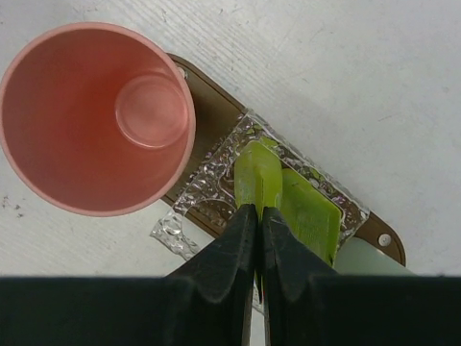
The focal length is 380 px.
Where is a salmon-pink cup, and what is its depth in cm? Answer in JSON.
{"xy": [95, 108], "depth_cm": 25.8}
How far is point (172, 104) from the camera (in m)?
0.295
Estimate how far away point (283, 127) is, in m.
0.332
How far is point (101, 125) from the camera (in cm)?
26.6
